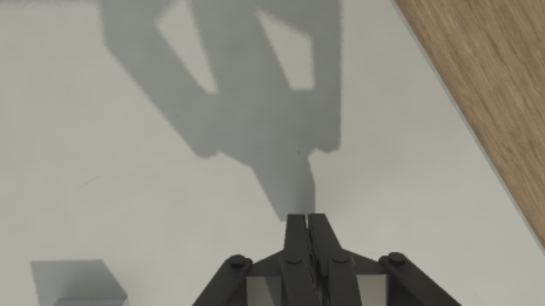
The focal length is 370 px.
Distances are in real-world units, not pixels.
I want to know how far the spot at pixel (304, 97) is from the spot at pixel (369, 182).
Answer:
approx. 4.1 cm
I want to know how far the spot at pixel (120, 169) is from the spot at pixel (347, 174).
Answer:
approx. 8.4 cm
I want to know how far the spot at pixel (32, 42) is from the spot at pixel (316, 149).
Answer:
approx. 10.3 cm
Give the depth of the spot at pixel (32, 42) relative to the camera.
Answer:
approx. 12.4 cm
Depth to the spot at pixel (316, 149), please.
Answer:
approx. 13.5 cm
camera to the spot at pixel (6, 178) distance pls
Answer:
approx. 13.6 cm
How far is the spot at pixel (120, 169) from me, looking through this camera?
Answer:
approx. 13.6 cm
